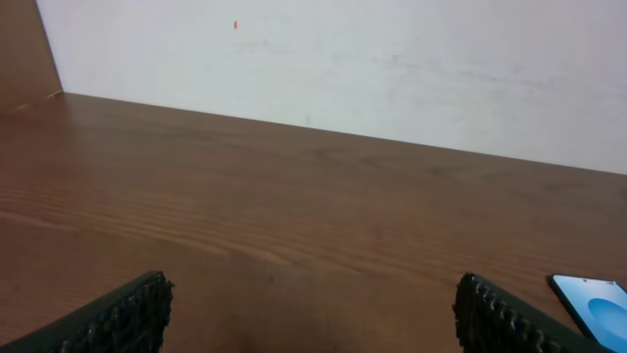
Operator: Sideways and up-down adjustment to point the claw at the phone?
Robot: 28 cm to the right, then 18 cm down
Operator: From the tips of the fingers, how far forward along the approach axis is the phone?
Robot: Roughly 16 cm
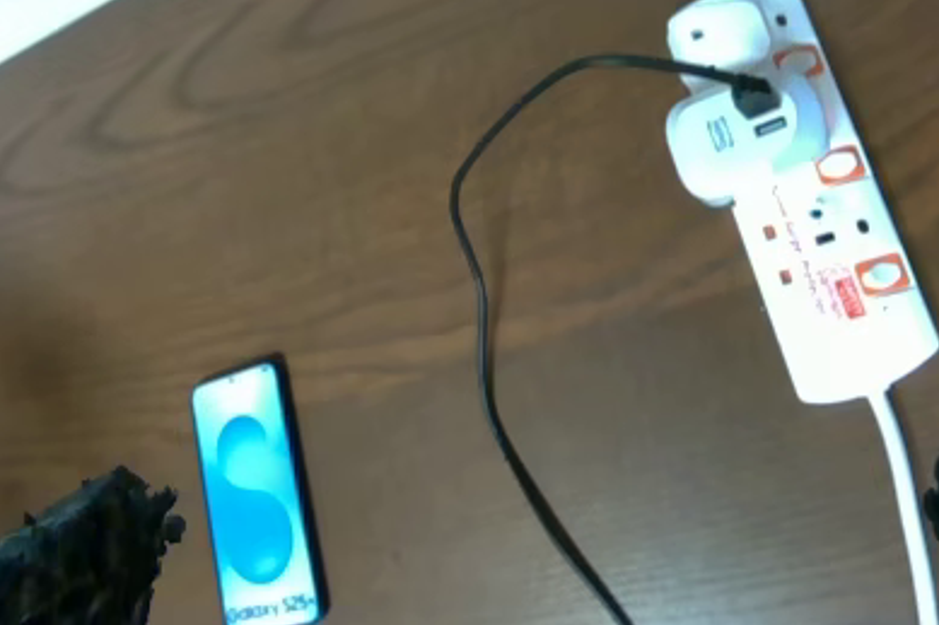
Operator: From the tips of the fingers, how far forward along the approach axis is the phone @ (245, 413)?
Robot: Roughly 33 cm
